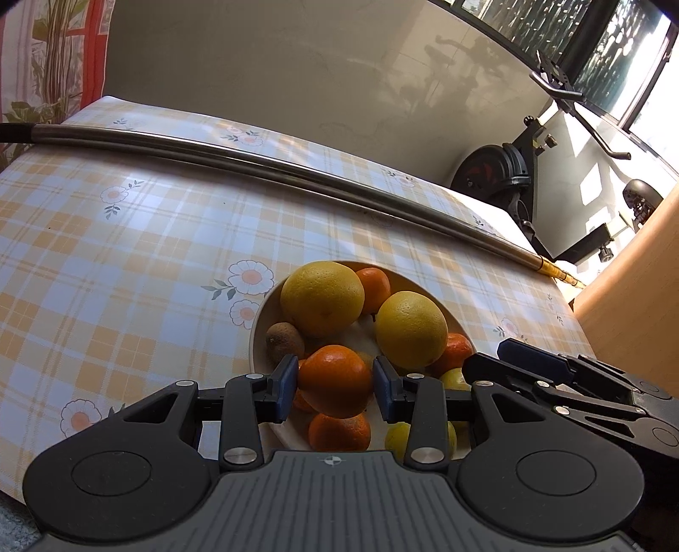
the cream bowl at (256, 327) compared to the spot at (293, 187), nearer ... cream bowl at (256, 327)
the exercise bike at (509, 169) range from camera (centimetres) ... 111.3
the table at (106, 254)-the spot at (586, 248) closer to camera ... table at (106, 254)
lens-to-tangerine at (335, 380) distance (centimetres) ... 13.1
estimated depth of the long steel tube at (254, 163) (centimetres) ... 34.6
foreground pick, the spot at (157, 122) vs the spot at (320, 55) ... spot at (157, 122)
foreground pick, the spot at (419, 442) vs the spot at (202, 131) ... spot at (419, 442)
